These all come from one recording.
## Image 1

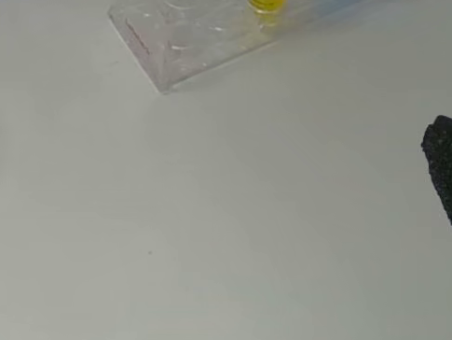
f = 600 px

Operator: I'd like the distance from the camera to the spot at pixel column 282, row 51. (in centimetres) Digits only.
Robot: 47.8
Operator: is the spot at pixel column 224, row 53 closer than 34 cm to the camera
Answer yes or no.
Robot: no
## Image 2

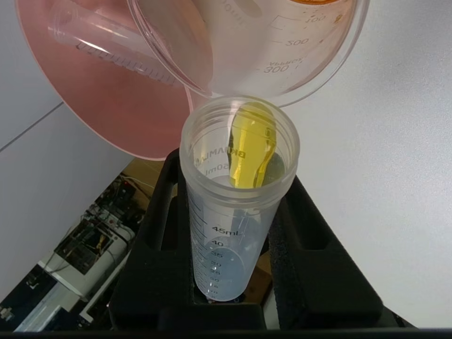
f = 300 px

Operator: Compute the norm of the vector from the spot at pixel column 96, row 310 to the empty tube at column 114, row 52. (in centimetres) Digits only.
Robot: 257.5
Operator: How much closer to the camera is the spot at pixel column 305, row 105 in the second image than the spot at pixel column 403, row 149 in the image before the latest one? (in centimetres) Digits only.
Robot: 21.3
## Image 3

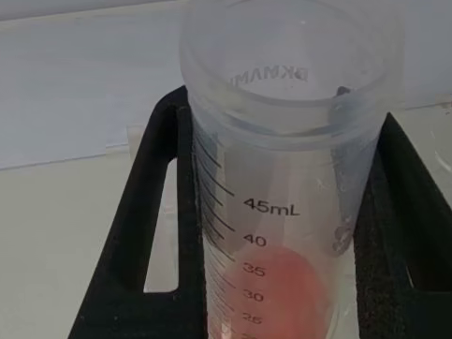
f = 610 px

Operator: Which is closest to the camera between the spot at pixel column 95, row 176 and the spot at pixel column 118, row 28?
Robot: spot at pixel column 95, row 176
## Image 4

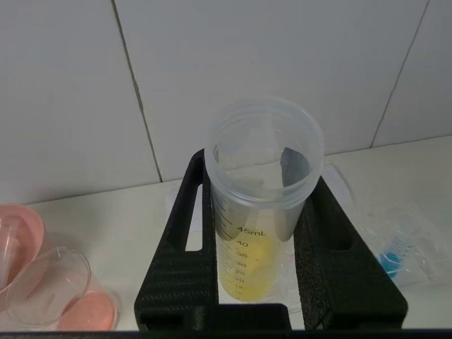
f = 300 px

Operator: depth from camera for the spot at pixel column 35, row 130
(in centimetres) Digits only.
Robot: 42.1
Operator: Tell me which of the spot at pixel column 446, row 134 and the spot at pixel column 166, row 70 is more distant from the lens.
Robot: spot at pixel column 446, row 134
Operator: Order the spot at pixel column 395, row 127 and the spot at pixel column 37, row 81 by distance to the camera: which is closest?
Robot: spot at pixel column 37, row 81
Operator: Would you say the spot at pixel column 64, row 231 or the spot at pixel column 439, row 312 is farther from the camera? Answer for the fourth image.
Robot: spot at pixel column 64, row 231
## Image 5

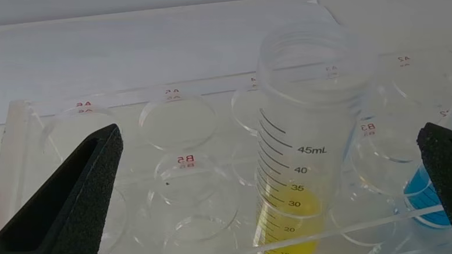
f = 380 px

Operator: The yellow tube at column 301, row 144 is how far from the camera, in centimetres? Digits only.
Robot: 9.7
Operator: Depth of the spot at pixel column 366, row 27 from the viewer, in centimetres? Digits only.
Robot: 31.8
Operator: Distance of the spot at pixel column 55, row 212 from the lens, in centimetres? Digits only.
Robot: 8.5
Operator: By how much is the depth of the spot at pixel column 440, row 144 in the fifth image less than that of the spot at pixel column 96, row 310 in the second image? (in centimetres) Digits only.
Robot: 219.3
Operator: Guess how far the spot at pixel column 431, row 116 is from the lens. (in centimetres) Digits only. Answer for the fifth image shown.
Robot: 25.0
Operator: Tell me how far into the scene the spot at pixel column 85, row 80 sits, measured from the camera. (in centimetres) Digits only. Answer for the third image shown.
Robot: 29.7
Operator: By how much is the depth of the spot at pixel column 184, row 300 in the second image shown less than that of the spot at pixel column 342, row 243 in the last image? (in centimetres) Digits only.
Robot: 12.4
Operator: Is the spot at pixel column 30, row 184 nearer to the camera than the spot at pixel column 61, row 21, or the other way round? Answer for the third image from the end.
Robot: spot at pixel column 30, row 184
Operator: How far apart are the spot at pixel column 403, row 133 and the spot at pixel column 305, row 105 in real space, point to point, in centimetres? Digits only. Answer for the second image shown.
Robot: 6.8
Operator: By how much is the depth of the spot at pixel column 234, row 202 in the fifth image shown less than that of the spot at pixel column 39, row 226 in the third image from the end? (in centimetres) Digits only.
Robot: 4.1
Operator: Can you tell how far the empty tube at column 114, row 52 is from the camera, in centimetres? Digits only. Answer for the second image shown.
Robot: 21.9
